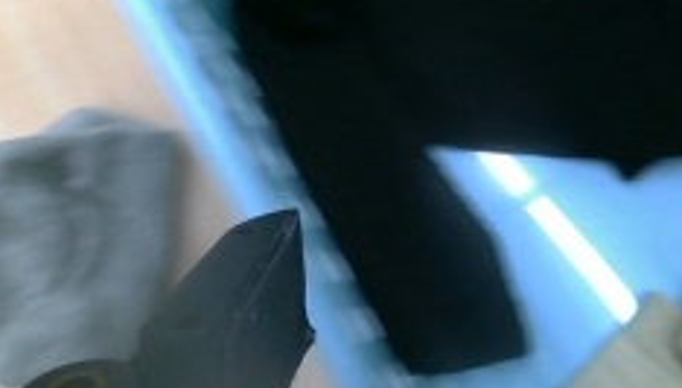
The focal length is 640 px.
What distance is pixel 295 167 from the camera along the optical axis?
0.548ft

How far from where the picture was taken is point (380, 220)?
0.560 feet

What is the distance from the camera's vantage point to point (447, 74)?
0.200 meters

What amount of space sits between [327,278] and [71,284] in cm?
8.3

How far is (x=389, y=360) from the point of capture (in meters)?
0.145

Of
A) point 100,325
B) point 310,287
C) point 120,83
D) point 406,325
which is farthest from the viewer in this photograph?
point 120,83

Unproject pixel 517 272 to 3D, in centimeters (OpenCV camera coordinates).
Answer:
(5.6, 2.5, 19.3)

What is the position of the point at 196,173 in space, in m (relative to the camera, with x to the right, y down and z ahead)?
(-0.047, -0.007, 0.223)

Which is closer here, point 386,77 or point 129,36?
point 386,77

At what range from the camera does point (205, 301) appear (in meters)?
0.075

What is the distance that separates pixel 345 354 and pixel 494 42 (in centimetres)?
12.0

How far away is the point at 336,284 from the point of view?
142 mm

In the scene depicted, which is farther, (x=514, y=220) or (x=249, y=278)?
(x=514, y=220)

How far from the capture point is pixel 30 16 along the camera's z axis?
246 millimetres

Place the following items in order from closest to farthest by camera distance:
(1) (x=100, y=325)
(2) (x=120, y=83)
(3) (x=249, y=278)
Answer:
1. (3) (x=249, y=278)
2. (1) (x=100, y=325)
3. (2) (x=120, y=83)

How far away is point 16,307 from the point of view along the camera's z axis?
173mm

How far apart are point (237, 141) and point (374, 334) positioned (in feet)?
0.173

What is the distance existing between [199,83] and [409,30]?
0.089m

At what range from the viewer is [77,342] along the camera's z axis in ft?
0.584

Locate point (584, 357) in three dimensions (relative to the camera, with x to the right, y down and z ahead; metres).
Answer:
(0.075, 0.051, 0.185)

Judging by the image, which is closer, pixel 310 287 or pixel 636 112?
pixel 310 287

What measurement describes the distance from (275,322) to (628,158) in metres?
0.146

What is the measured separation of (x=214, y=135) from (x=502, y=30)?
10.8cm
